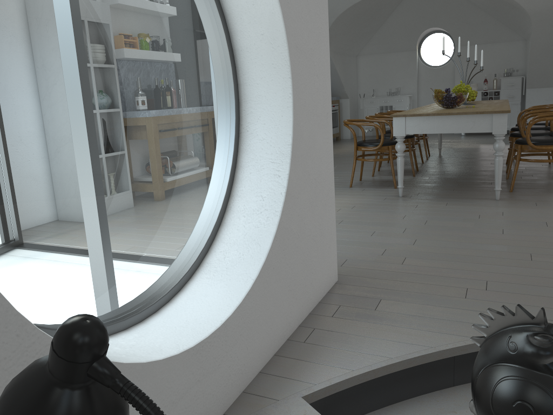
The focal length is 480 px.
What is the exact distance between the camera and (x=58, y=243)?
18403 millimetres

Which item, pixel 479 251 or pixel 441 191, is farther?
pixel 441 191

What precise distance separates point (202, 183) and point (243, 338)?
113ft

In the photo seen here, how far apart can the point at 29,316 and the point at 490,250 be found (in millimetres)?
17536

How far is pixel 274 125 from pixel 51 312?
57.7 ft

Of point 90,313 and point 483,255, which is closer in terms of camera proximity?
point 483,255

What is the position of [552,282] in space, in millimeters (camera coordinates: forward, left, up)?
(2466, -1420, -459)

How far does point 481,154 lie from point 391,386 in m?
6.19

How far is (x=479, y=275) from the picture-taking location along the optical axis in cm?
262

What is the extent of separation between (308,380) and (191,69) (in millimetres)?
35109

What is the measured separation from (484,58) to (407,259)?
8.70m

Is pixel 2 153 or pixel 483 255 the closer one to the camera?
pixel 483 255

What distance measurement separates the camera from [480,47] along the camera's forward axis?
33.2 ft

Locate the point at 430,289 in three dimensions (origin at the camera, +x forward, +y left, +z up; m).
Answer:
(2.46, -0.79, -0.50)

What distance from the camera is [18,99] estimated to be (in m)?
18.3

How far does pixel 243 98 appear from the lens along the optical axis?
2.12 m

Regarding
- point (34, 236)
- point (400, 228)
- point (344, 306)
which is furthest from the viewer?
point (34, 236)

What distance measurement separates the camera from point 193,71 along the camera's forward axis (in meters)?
34.9

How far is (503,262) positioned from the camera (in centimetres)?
279

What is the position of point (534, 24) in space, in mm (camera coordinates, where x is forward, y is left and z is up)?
(7829, -4217, 2764)

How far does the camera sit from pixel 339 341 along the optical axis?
2.00 m

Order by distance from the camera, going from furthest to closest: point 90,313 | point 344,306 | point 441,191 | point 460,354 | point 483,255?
point 90,313 → point 441,191 → point 483,255 → point 344,306 → point 460,354

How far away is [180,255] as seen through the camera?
57.6ft
